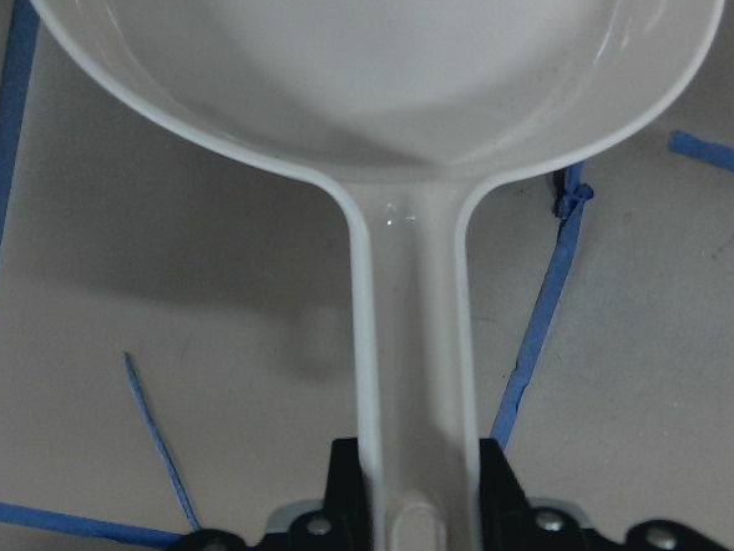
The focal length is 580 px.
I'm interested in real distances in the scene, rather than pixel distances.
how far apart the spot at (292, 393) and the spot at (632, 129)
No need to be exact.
17cm
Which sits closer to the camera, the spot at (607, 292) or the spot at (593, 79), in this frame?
The spot at (593, 79)
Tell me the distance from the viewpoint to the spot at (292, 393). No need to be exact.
26cm
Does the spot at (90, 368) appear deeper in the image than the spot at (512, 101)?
Yes
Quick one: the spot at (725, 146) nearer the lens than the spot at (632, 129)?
No
